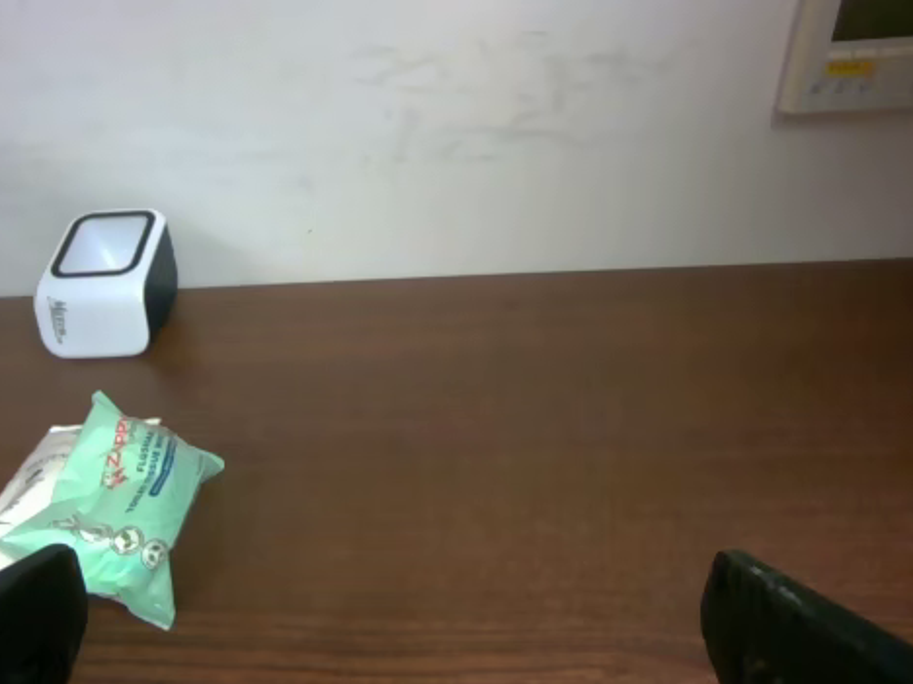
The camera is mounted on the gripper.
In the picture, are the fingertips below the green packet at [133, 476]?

Yes

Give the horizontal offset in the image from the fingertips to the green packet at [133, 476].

Left by 0.128 m

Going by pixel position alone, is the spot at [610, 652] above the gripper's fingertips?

No

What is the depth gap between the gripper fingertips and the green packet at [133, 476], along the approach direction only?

Around 0.184 m

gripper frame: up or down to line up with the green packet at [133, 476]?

Down

